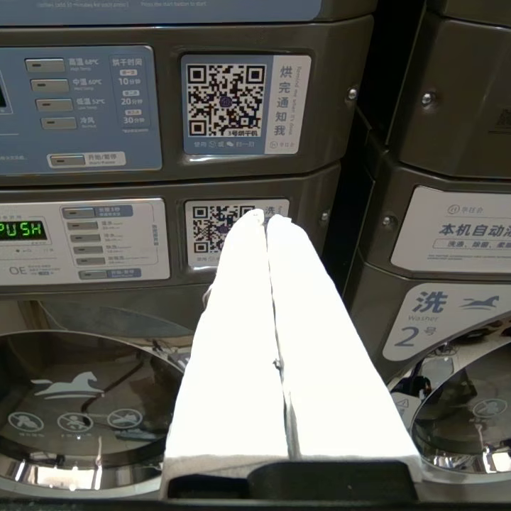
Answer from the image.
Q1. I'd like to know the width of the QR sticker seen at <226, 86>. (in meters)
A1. 0.062 m

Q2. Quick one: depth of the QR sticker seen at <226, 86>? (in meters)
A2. 0.364 m

